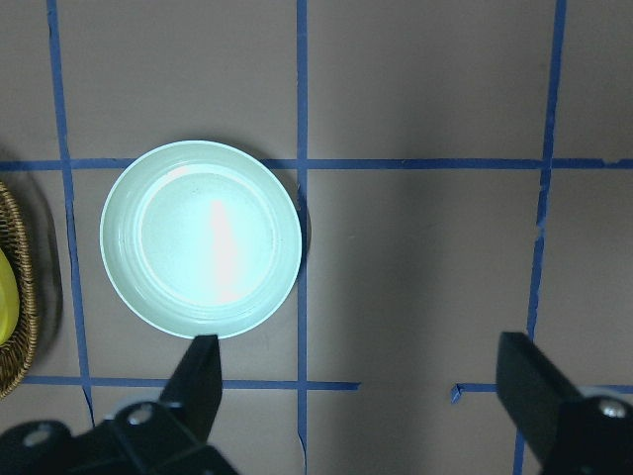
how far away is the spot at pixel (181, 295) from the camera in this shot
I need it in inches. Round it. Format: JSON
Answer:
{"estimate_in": 19}
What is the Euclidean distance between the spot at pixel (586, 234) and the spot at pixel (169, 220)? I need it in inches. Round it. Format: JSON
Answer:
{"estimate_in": 16}
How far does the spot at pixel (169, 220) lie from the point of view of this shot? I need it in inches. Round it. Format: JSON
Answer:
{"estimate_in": 18}
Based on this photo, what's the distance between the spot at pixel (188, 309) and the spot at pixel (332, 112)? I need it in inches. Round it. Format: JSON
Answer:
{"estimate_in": 10}
